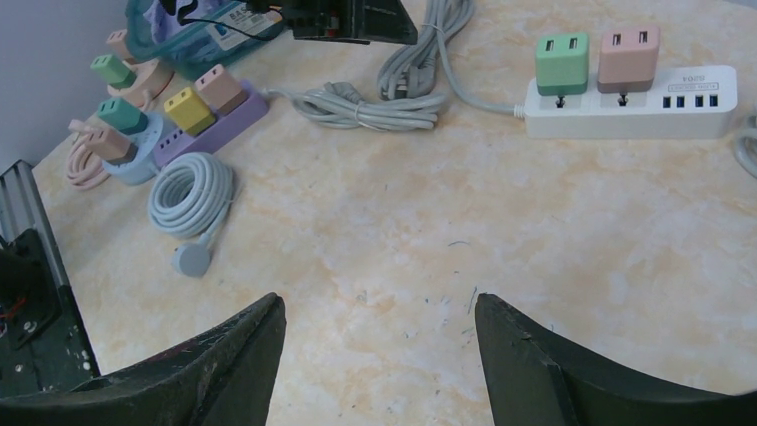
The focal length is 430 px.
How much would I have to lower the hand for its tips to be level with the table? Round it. 8 inches
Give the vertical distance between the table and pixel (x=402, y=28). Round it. 4 inches
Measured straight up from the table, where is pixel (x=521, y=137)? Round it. 0 inches
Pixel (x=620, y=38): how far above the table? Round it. 3 inches
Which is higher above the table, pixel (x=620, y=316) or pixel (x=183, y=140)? pixel (x=183, y=140)
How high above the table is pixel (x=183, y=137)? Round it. 1 inch
